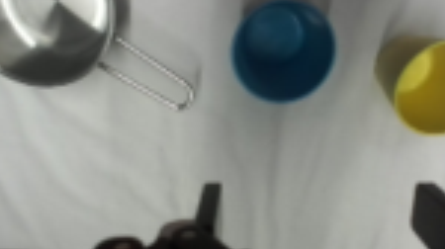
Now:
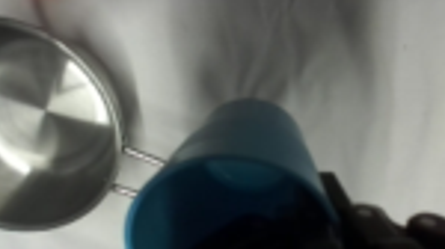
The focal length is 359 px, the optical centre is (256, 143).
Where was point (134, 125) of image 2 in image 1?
[123, 27]
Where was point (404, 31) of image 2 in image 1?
[337, 0]
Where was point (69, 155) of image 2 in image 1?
[68, 41]
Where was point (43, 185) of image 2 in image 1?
[44, 57]
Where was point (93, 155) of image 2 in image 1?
[87, 44]
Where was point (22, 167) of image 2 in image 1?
[29, 41]
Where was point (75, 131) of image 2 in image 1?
[77, 22]
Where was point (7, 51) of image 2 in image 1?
out of view
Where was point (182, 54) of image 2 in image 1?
out of view
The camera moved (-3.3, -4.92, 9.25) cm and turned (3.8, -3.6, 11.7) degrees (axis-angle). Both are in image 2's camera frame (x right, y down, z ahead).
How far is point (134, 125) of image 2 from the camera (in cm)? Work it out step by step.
Match in image 1: (123, 27)
Lens distortion: small
Corrected for the turn = (123, 27) rotated by (-3.8, 3.6, -11.7) degrees = (132, 81)
Shift in y = 81 − 125 = -44 px
Pixels from centre = 81 − 143 = -62 px
Depth = (focal length × move down − pixels from centre × move ahead) / shift = (359 × (-4.92) − (-62) × 9.25) / (-44) = (-1766.28 − (-573.5)) / (-44) = -1192.78 / (-44) = 27.1 cm
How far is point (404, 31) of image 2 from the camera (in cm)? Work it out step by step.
Match in image 1: (337, 0)
Lens distortion: small
Corrected for the turn = (337, 0) rotated by (-3.8, 3.6, -11.7) degrees = (330, 10)
Shift in x = 330 − 404 = -74 px
Pixels from centre = 330 − 256 = 74 px
Depth = (focal length × move right − pixels from centre × move ahead) / shift = (359 × (-3.3) − 74 × 9.25) / (-74) = (-1184.7 − 684.5) / (-74) = -1869.2 / (-74) = 25.3 cm
